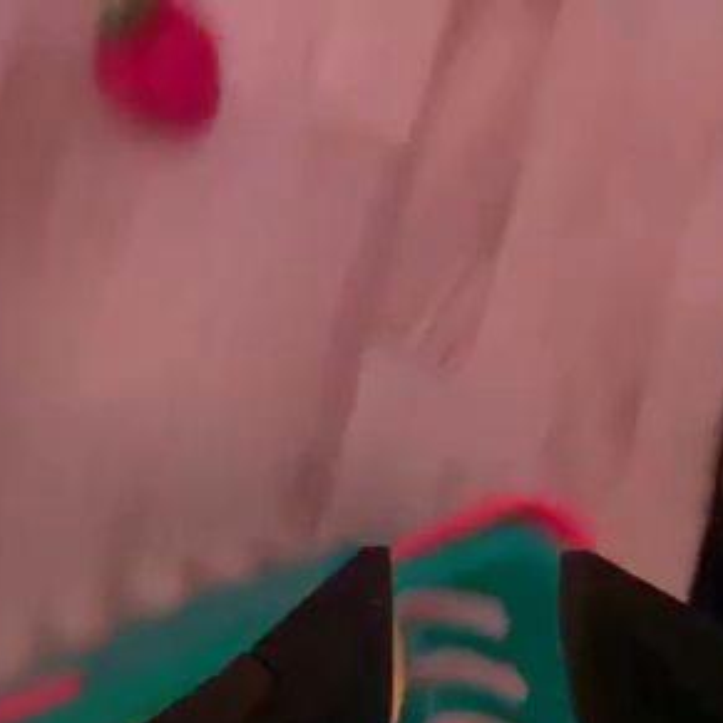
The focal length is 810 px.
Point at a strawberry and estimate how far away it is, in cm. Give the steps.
Position in the image: (157, 65)
Opposite edges: (95, 63), (217, 63)
Apparent size = 217 - 95 = 122 px
Actual size ≈ 3.6 cm
Depth = focal length × actual size / apparent size = 810 × 3.6 / 122 = 23.9 cm
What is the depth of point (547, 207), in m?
0.34
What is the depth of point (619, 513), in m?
0.37
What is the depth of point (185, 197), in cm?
27.4
